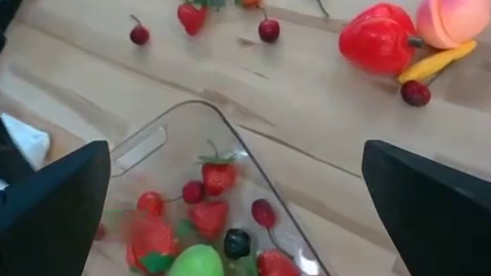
Query: If I widen the canvas only on the side where the peach lies relative to the gripper, do I extend the left or right edge?
Result: right
Query: If a plan requires the peach to be left of the gripper in the camera view, is that requirement met?
Result: no
